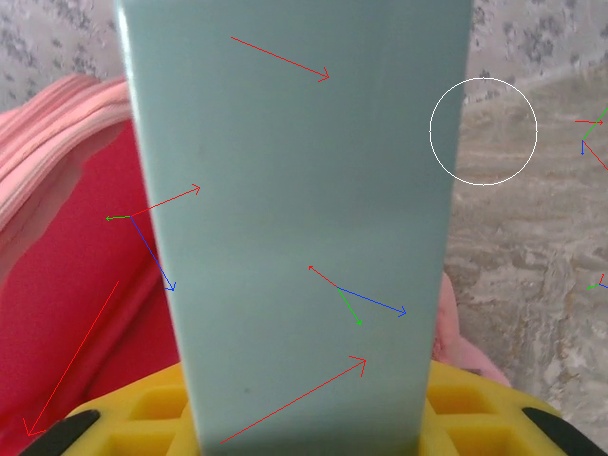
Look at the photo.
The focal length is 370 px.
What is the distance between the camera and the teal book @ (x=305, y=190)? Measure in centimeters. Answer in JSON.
{"value_cm": 4.6}
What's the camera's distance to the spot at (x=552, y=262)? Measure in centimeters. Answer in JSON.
{"value_cm": 29.2}
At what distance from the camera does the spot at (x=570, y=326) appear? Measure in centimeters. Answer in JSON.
{"value_cm": 26.1}
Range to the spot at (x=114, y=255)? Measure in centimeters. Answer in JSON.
{"value_cm": 37.4}
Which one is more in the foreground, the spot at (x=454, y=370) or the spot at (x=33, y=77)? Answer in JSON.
{"value": "spot at (x=454, y=370)"}
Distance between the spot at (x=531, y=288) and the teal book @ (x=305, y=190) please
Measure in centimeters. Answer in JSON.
{"value_cm": 30.4}
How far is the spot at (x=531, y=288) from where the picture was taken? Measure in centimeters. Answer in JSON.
{"value_cm": 28.8}
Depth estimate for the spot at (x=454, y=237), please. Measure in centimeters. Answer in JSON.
{"value_cm": 34.7}
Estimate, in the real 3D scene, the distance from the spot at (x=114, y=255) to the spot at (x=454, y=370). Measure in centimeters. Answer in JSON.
{"value_cm": 37.2}
